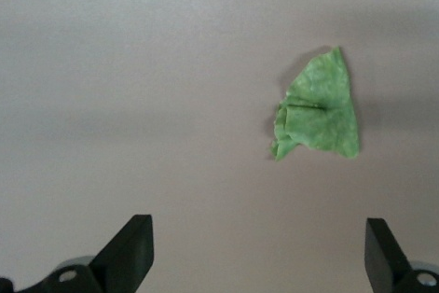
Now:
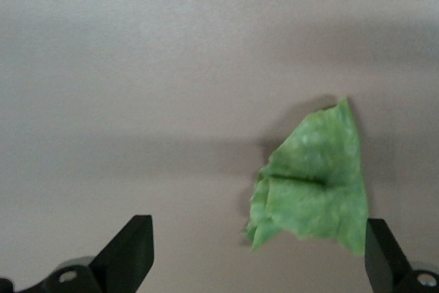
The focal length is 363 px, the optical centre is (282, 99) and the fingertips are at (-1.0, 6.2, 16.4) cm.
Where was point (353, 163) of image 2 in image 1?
[344, 92]
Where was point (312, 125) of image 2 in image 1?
[315, 66]
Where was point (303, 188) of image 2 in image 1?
[310, 112]
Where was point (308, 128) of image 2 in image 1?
[313, 68]
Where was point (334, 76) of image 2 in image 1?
[329, 35]
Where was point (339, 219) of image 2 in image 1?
[337, 134]
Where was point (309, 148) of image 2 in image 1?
[314, 82]
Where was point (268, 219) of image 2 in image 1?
[287, 136]
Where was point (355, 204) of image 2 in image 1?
[347, 122]
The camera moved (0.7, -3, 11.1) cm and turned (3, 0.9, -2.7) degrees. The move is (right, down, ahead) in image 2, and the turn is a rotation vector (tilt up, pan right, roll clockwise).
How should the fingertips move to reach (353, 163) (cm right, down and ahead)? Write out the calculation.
Match in image 1: (344, 92)
Lens distortion: small
Without the rotation = (344, 92) rotated by (-3, -0.9, 2.7) degrees = (338, 114)
Disparity in y = 114 - 163 = -49 px
Pixels from centre = 114 - 99 = 15 px
Depth = (focal length * move down - pixels from centre * move ahead) / disparity = (363 * (-3) - 15 * 11.1) / (-49) = (-1089 - 166.5) / (-49) = -1255.5 / (-49) = 25.6 cm
Right of the camera = (x - centre x) * depth / focal length = (353 - 282) * 25.6 / 363 = 5.0 cm
Down from the camera = (y - centre y) * depth / focal length = (163 - 99) * 25.6 / 363 = 4.5 cm
Offset = (right, down, depth) - fingertips = (5.0, 4.5, 25.6) - (-1.0, 6.2, 16.4) = (6.0, -1.7, 9.2) cm
Is that point where the fingertips would close? no
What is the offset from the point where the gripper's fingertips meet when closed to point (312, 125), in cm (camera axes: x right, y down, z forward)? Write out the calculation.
Match in image 1: (315, 66)
Lens distortion: small
Without the rotation = (315, 66) rotated by (-3, -0.9, 2.7) degrees = (310, 87)
Disparity in y = 87 - 125 = -38 px
Pixels from centre = 87 - 99 = -12 px
Depth = (focal length * move down - pixels from centre * move ahead) / disparity = (363 * (-3) - (-12) * 11.1) / (-38) = (-1089 - (-133.2)) / (-38) = -955.8 / (-38) = 25.2 cm
Right of the camera = (x - centre x) * depth / focal length = (312 - 282) * 25.2 / 363 = 2.1 cm
Down from the camera = (y - centre y) * depth / focal length = (125 - 99) * 25.2 / 363 = 1.8 cm
Offset = (right, down, depth) - fingertips = (2.1, 1.8, 25.2) - (-1.0, 6.2, 16.4) = (3.1, -4.4, 8.8) cm
Is that point where the fingertips would close? no
